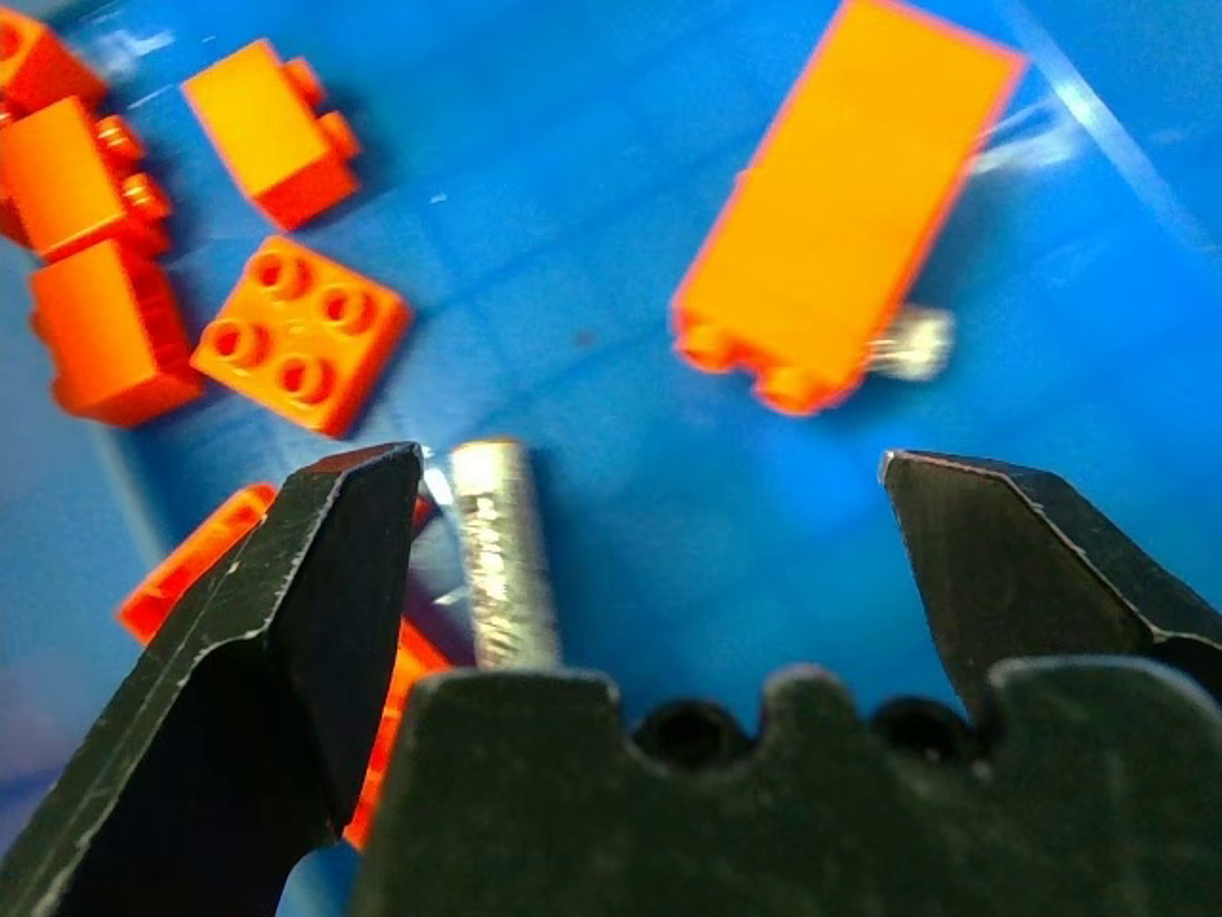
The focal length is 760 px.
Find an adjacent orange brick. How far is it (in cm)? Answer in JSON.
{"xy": [302, 339], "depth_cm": 14.0}
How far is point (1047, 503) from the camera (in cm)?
7.4
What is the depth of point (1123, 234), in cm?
14.4
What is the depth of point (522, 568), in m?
0.127
